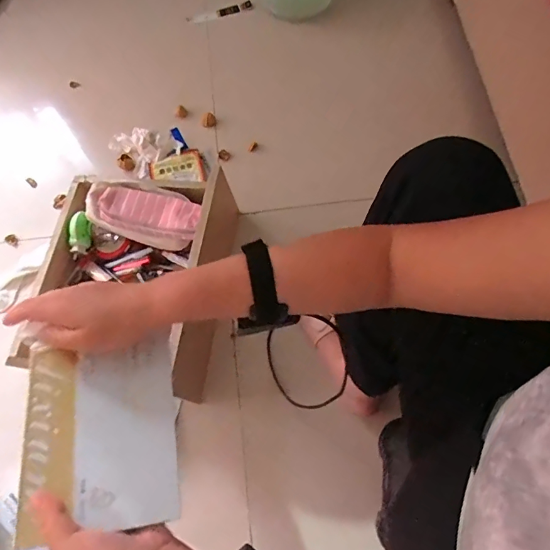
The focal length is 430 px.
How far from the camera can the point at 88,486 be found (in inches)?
14.04

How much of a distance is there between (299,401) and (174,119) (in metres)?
0.677

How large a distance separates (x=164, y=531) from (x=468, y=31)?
1152 millimetres

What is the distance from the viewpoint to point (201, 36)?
3.223 ft

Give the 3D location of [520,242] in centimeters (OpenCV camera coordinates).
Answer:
(16.2, -2.2, 28.3)

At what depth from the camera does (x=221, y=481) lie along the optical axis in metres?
0.707

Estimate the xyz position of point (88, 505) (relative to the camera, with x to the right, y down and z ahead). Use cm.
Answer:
(-15.1, 18.7, 34.9)

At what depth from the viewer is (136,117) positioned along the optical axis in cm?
98.5

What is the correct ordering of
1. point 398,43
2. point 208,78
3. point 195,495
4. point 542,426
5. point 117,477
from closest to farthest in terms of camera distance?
1. point 542,426
2. point 117,477
3. point 195,495
4. point 208,78
5. point 398,43

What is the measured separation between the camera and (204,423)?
0.734 m

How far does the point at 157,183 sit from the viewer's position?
2.621 ft

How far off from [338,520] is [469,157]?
0.578 metres

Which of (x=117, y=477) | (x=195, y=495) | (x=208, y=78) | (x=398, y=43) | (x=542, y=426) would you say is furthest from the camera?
(x=398, y=43)

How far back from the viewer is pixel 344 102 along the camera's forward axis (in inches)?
58.48

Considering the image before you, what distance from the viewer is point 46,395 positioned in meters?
0.384

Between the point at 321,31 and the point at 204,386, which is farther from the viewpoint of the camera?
the point at 321,31

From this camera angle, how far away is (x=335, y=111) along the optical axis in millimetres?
1548

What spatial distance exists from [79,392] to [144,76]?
0.825 m

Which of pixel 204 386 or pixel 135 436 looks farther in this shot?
pixel 204 386

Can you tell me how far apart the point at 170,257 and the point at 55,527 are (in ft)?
1.760

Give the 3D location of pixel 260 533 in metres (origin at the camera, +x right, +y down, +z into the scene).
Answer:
(-0.022, 0.411, 0.684)

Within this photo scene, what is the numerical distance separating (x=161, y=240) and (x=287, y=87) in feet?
3.172

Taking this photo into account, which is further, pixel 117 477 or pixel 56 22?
pixel 56 22
